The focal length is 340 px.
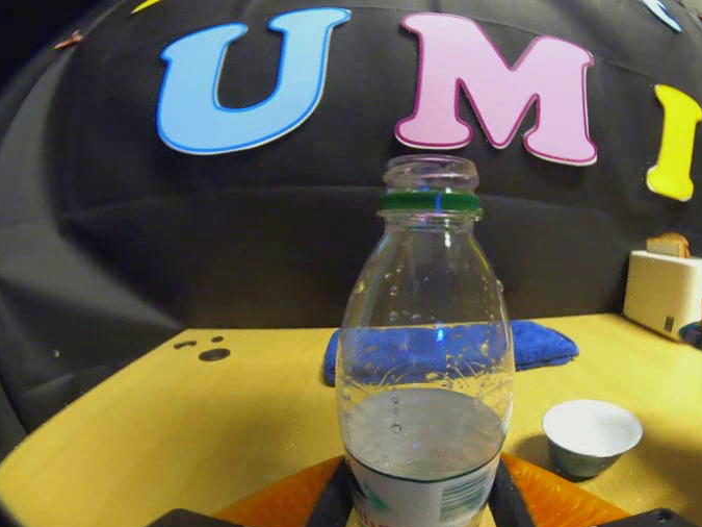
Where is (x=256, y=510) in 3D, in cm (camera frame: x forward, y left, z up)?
(8.0, 3.8, -9.1)

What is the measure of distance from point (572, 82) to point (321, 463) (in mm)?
671

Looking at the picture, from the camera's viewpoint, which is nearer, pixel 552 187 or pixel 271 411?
pixel 271 411

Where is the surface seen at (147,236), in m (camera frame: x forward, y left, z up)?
(0.500, 0.357, 0.064)

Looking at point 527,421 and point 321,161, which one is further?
point 321,161

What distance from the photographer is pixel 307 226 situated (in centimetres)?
49.2

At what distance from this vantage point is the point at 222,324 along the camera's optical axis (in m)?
0.56

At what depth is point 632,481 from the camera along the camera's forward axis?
0.13 meters

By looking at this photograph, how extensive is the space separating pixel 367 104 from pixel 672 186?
0.63m

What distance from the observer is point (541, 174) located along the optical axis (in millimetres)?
457

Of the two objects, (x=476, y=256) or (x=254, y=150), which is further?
(x=254, y=150)

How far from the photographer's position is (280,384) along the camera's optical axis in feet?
1.22

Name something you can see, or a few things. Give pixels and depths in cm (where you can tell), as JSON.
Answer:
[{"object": "clear ribbed plastic water bottle", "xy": [423, 383]}, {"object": "open white teacup", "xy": [592, 434]}, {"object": "wood-grain tabletop", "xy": [163, 436], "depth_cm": 25.5}]

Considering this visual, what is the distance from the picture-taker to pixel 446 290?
0.09 metres

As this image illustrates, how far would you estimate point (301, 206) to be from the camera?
482 mm

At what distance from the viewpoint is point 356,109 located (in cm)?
43.9

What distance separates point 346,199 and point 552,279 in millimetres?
387

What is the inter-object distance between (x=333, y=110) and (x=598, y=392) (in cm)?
54.4
